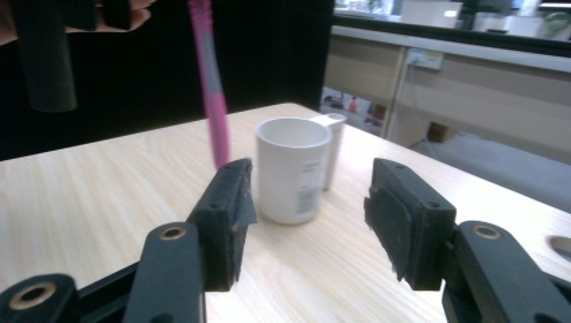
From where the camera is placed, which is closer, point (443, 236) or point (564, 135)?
point (443, 236)

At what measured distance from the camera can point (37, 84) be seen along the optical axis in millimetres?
173

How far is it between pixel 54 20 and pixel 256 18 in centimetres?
114.2

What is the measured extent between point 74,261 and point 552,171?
8.246ft

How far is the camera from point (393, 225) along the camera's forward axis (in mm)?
83

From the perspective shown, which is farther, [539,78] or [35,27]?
[539,78]

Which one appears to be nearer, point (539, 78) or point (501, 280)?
point (501, 280)

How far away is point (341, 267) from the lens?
0.273m

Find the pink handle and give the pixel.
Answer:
[208, 81]

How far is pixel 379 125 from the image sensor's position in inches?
89.67

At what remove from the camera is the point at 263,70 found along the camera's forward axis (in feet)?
4.309

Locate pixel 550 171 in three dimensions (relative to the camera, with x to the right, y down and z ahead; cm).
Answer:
(171.7, 5.8, 187.5)

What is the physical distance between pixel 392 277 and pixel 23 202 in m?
0.399

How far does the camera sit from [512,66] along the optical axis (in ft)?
4.142

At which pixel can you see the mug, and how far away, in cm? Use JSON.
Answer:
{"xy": [294, 167], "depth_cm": 27.8}

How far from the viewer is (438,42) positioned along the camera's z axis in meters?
1.411

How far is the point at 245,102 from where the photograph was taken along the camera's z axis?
51.67 inches

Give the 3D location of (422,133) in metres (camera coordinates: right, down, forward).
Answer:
(0.984, -0.206, 2.082)

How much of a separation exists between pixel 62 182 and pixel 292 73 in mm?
1200
